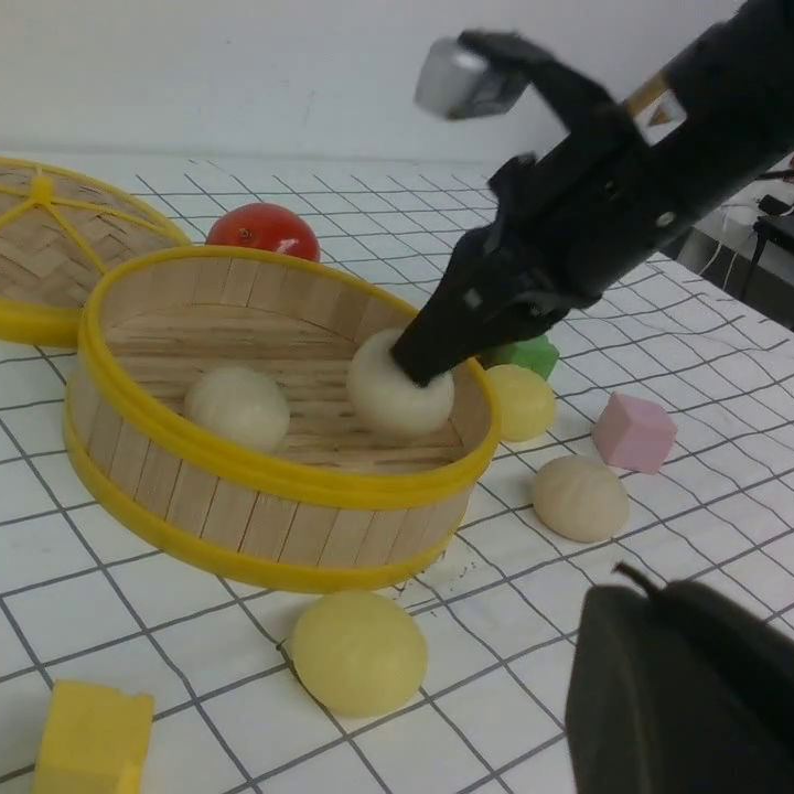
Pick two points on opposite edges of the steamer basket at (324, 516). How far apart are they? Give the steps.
Real size: about 19.5 cm
Edge pixels: (79, 356), (472, 487)
Apparent size = sqrt((472 - 79)^2 + (487 - 356)^2) = 414 px
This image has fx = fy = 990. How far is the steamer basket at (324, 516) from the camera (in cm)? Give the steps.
Distance from the camera = focal length * real size / apparent size = 990 * 19.5 / 414 = 46.6 cm
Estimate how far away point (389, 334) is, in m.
0.523
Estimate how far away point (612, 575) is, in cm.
54.4
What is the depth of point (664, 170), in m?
0.388
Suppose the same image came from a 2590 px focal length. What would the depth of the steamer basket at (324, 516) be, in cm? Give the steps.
Distance from the camera = focal length * real size / apparent size = 2590 * 19.5 / 414 = 122.0 cm
